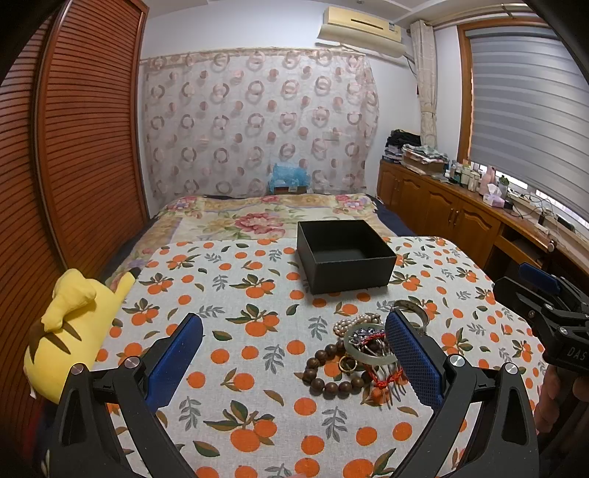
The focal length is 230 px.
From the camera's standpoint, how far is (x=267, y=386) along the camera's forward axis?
198 millimetres

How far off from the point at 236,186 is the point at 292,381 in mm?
2112

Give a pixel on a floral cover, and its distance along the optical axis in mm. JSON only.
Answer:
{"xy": [258, 217], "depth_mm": 1276}

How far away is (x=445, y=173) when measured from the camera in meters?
1.535

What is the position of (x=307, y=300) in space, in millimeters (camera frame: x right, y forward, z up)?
(19, 309, -70)

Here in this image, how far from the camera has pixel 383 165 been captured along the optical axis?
84.36 inches

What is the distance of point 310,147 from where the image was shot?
2.034m

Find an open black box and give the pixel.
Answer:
(344,254)

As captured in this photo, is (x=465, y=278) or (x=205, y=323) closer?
(x=205, y=323)

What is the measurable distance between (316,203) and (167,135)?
1.571 metres

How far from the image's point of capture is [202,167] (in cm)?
193.2

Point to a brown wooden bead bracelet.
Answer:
[328, 375]

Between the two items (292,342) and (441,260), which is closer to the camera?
(292,342)

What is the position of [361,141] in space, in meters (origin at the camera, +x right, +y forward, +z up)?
(0.671, 2.009, 1.087)

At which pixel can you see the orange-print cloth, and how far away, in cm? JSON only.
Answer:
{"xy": [236, 294], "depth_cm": 31.4}

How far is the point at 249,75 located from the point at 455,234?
7.033ft

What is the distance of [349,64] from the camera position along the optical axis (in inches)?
63.02

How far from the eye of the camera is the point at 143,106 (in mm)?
1474

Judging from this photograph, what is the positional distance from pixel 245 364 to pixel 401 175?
83.33 inches

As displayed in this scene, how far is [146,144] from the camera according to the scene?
168.3cm

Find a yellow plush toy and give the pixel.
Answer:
(70, 324)

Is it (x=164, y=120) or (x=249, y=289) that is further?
(x=164, y=120)
